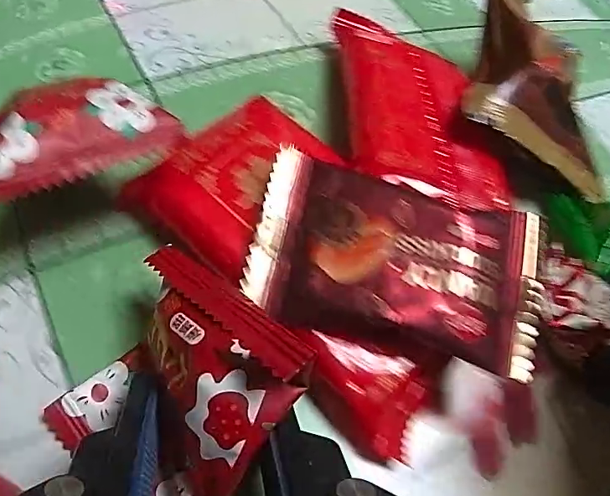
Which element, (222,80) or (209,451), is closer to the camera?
(209,451)

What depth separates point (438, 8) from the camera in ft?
0.819

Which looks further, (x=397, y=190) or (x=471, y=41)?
(x=471, y=41)

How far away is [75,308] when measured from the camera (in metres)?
0.130

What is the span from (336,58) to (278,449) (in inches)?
6.46

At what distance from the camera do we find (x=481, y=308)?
12.7cm

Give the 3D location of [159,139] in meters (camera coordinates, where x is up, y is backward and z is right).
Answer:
(0.029, -0.129, -0.037)

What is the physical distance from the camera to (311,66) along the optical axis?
0.654ft

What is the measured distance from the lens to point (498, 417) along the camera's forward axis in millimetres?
142

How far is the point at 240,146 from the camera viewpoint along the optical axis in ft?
0.483

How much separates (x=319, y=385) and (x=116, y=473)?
0.203ft

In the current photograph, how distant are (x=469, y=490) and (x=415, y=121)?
0.114m

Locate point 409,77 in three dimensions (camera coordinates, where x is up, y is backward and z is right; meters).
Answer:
(0.061, -0.179, 0.039)

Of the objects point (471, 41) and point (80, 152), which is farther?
point (471, 41)

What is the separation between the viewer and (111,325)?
0.130 metres

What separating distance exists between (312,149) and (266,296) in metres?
0.052

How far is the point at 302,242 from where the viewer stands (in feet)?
0.419

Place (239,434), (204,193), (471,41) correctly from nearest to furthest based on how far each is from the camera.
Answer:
1. (239,434)
2. (204,193)
3. (471,41)

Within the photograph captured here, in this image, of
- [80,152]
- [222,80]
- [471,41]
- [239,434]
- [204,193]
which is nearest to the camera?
[239,434]

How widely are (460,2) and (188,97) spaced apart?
0.581 feet

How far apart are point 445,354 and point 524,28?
0.136 metres

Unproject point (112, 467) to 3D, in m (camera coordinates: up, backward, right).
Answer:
(-0.039, -0.080, -0.033)

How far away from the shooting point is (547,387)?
0.496 ft
